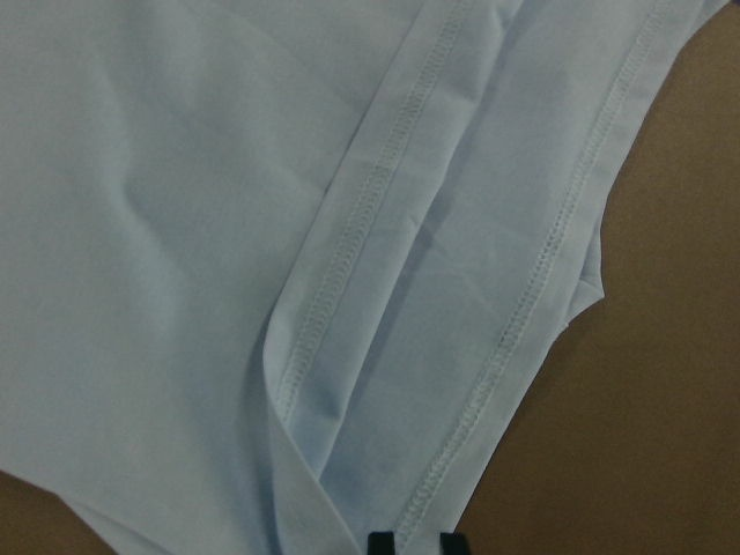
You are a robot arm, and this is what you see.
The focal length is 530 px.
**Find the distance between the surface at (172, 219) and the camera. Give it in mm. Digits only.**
214

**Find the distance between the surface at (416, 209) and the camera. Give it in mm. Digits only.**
216

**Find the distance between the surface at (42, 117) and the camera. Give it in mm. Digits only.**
221

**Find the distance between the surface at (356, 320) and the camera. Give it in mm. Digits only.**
204

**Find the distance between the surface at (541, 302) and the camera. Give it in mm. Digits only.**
210

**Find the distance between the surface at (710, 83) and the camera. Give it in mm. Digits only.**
240

